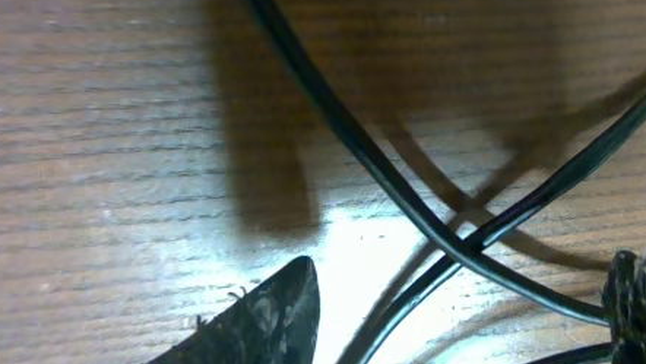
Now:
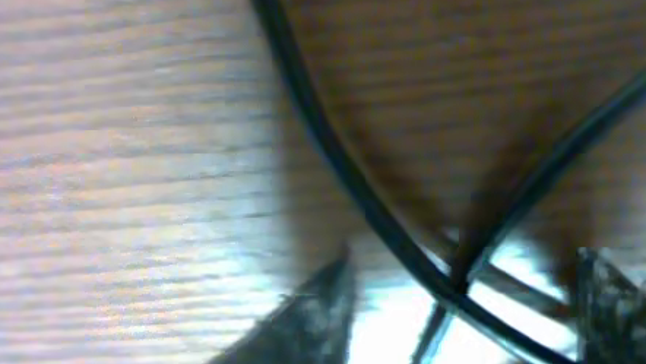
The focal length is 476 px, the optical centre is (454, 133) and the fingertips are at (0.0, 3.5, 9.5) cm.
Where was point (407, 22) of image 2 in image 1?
[449, 71]
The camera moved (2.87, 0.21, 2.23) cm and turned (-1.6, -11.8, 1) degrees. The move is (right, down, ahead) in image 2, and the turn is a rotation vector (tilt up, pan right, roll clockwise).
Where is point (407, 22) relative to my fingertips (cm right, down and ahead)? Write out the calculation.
In image 1: (449, 71)
Lens distortion: small
Without the rotation = (449, 71) rotated by (1.6, 11.8, -1) degrees = (547, 55)
Disparity in x = 547 − 407 = 140 px
Pixels from centre = 547 − 454 = 93 px
Depth = (focal length × move right − pixels from centre × move ahead) / disparity = (476 × 2.87 − 93 × 2.23) / 140 = (1366.12 − 207.39) / 140 = 1158.73 / 140 = 8.3 cm
Right of the camera = (x − centre x) × depth / focal length = (407 − 454) × 8.3 / 476 = -0.8 cm
Down from the camera = (y − centre y) × depth / focal length = (22 − 133) × 8.3 / 476 = -1.9 cm
From the fingertips = (right, down, depth) − fingertips = (-0.8, -1.9, 8.3) − (0.0, 3.5, 9.5) = (-0.8, -5.4, -1.2) cm
If I closed now, would that point be between the fingertips? no
